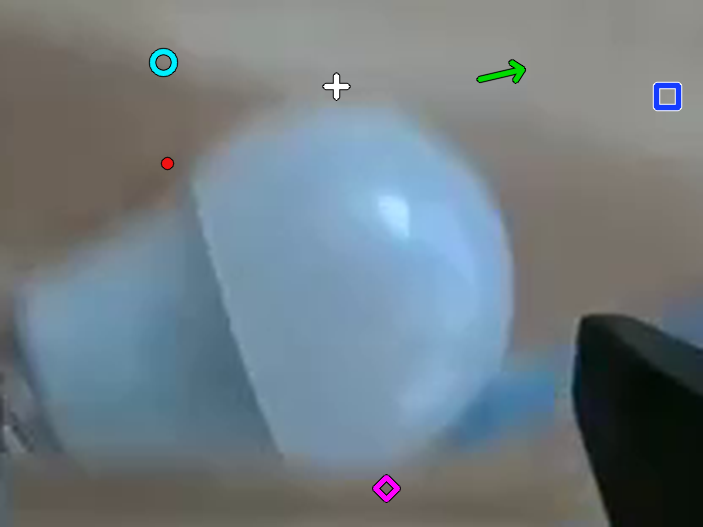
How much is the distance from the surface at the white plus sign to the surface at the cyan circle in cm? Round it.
3 centimeters
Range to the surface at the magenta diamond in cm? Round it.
23 centimeters
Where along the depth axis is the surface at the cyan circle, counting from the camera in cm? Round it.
19 centimeters
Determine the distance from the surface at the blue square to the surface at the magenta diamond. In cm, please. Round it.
10 centimeters
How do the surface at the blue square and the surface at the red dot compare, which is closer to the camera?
the surface at the red dot
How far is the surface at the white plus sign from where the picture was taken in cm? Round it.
21 centimeters
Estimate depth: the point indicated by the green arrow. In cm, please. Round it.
22 centimeters
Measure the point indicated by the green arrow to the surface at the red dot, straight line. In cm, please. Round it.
7 centimeters
